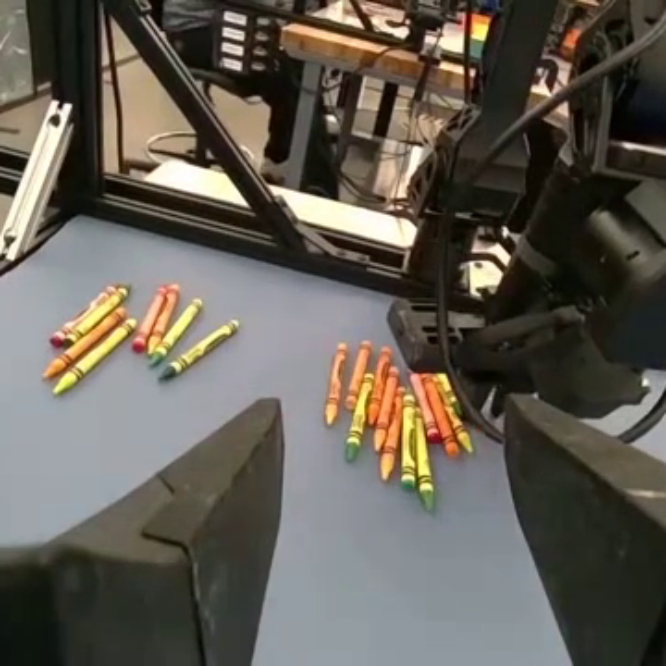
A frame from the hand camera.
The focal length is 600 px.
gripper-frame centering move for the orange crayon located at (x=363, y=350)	13 mm right; 134 mm down.
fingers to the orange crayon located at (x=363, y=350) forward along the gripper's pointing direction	357 mm.
